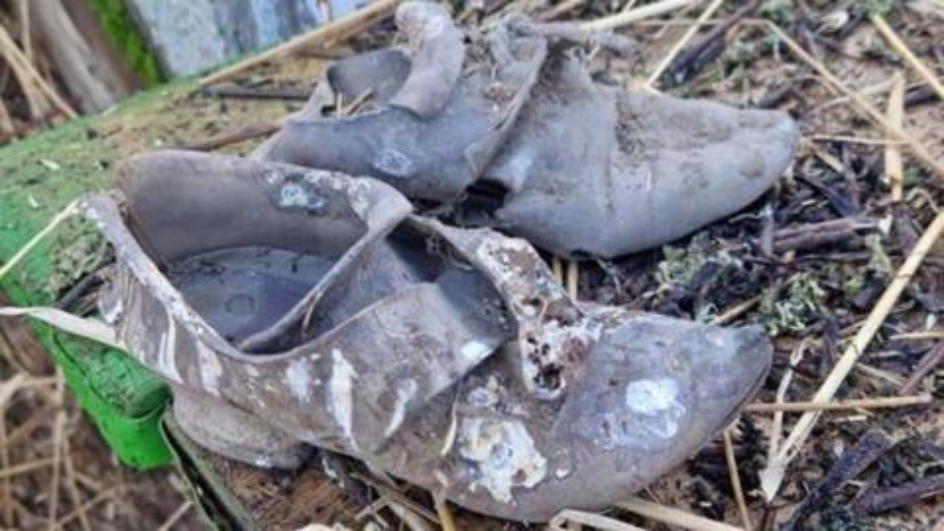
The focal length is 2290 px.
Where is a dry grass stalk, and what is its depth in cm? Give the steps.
Pixel: (838, 404)
Edges: (744, 410), (933, 400)
Span in pixels = √((933 - 744)² + (410 - 400)²) = 189 px
True span ≈ 7.1 cm
Depth = focal length · true span / span in pixels = 2290 · 7.1 / 189 = 86.0 cm
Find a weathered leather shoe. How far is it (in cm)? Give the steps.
Pixel: (398, 341)
Edges: (85, 211), (710, 435)
Span in pixels = √((710 - 85)² + (435 - 211)²) = 664 px
True span ≈ 23.7 cm
Depth = focal length · true span / span in pixels = 2290 · 23.7 / 664 = 81.7 cm
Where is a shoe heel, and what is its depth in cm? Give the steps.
Pixel: (236, 433)
Edges: (174, 406), (303, 461)
Span in pixels = √((303 - 174)² + (461 - 406)²) = 140 px
True span ≈ 5.4 cm
Depth = focal length · true span / span in pixels = 2290 · 5.4 / 140 = 88.3 cm
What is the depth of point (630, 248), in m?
0.953
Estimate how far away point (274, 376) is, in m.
0.799
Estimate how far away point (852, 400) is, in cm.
87.0
